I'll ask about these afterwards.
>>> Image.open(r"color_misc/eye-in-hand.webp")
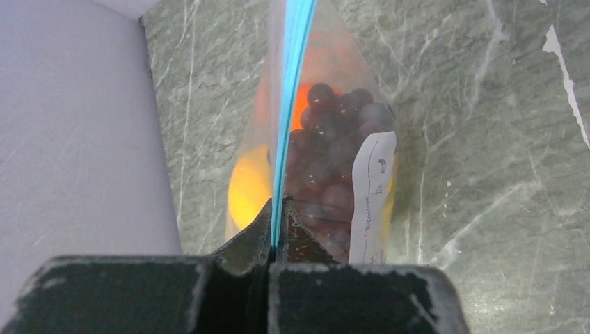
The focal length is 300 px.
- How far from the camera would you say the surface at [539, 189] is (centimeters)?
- About 24.5 centimetres from the camera.
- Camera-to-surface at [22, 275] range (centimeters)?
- The camera is 33.9 centimetres from the surface at [22, 275].
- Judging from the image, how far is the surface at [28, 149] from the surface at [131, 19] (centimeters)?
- roughly 29.7 centimetres
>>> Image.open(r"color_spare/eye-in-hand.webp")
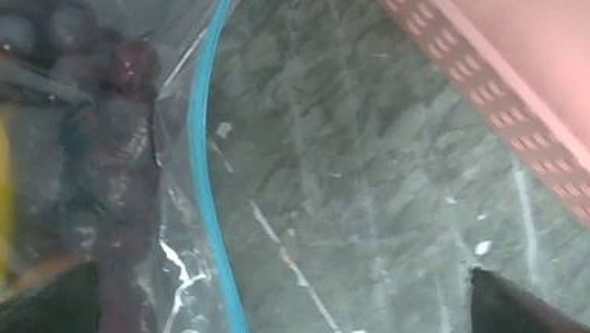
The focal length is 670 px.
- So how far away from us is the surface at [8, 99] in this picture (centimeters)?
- Its depth is about 25.3 centimetres.
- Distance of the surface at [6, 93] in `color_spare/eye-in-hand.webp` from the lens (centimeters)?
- It's about 25.3 centimetres away.
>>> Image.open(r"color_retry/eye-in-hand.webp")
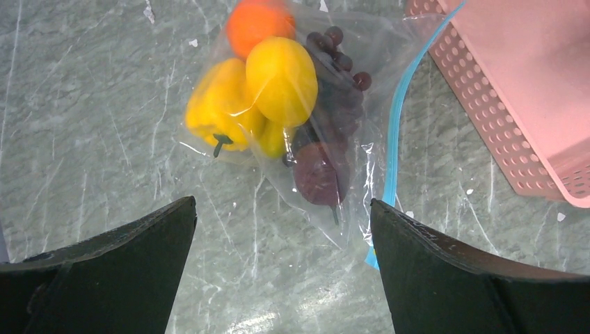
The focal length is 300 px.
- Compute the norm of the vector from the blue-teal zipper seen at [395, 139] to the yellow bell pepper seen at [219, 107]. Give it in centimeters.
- They're about 15.9 centimetres apart.
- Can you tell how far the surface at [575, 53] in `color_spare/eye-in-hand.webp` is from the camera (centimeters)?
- Depth: 33.9 centimetres.
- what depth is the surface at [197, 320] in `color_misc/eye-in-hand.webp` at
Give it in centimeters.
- Estimated at 3.1 centimetres.
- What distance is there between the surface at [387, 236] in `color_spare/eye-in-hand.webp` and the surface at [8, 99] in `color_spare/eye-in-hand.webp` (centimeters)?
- Close to 18.3 centimetres.
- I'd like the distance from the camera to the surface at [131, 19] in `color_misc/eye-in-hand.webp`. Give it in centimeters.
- I'd say 53.6 centimetres.
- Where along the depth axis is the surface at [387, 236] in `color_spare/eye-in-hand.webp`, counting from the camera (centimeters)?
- Close to 33.3 centimetres.
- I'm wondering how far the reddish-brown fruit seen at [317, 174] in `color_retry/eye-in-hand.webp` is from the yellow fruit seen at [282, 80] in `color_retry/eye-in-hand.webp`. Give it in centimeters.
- Roughly 9.2 centimetres in a straight line.
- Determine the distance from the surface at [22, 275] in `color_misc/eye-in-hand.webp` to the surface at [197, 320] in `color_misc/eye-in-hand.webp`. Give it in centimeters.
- Best guess: 44.2 centimetres.
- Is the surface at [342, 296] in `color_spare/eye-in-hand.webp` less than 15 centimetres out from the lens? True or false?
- False.
